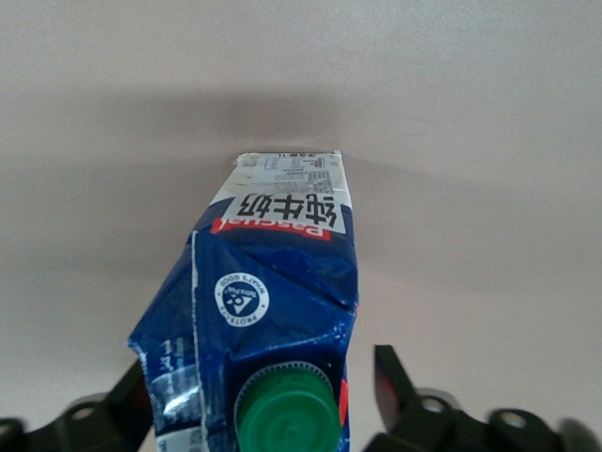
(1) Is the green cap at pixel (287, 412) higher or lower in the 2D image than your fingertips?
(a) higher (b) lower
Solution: (b) lower
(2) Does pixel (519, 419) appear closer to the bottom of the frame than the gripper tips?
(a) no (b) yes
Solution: (b) yes
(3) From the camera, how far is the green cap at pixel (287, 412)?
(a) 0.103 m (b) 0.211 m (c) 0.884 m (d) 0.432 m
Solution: (a) 0.103 m
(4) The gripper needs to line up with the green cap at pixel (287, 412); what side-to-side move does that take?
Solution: right 0.008 m
